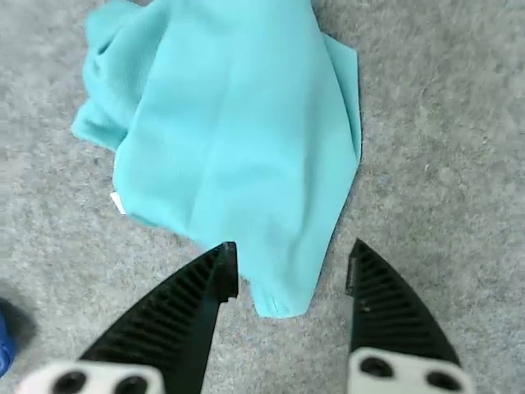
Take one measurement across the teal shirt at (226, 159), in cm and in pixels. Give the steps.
Real span ≈ 15.4 cm
Edges: (114, 159), (359, 159)
Span in the image = 359 - 114 = 245 px
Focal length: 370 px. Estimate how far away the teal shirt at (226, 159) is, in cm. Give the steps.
Distance = focal length × real span / span in the image = 370 × 15.4 / 245 = 23.3 cm
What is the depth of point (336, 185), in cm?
23.7
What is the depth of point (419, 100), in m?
0.22
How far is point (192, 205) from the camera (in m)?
0.24
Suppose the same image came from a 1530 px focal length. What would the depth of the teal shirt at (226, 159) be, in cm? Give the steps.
Distance = focal length × real span / span in the image = 1530 × 15.4 / 245 = 96.2 cm
